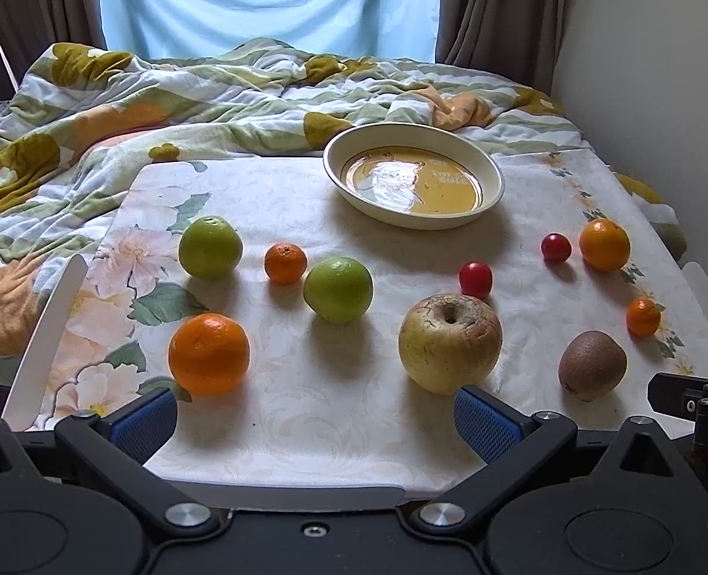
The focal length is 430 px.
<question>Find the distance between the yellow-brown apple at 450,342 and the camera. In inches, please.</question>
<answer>10.2</answer>
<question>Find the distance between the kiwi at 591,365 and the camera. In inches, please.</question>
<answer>11.0</answer>
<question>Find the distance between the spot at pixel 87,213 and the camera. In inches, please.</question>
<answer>27.4</answer>
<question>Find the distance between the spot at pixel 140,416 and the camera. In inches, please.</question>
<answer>4.3</answer>
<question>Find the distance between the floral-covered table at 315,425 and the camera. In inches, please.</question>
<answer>10.9</answer>
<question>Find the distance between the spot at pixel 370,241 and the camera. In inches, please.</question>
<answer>15.9</answer>
